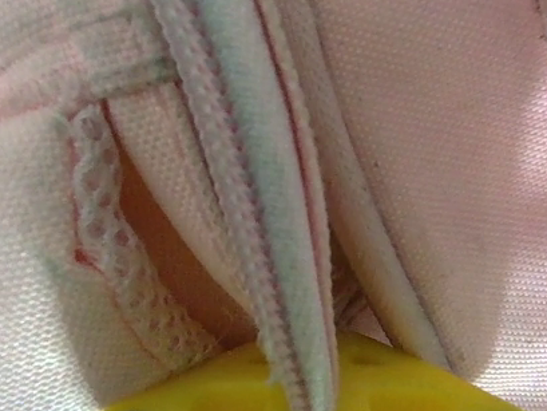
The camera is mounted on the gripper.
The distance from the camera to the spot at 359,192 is 0.08 m.
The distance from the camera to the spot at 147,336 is 0.07 m.
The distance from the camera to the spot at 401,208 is 0.08 m.
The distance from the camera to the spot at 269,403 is 0.07 m.
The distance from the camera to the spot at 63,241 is 0.06 m.
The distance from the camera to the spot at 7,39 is 0.07 m.
